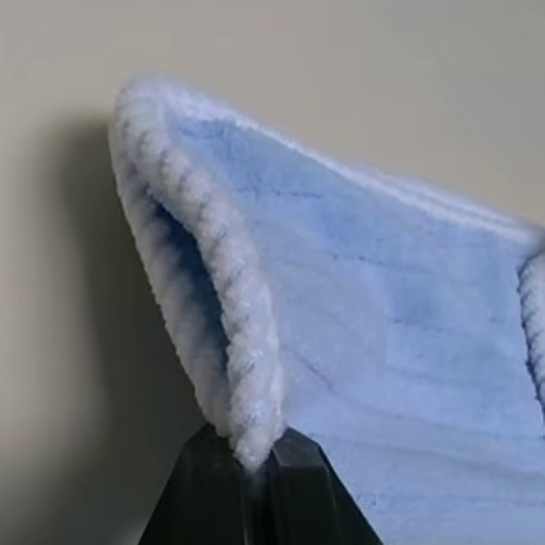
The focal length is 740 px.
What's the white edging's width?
18 mm
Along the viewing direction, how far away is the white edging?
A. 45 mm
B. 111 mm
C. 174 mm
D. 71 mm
B.
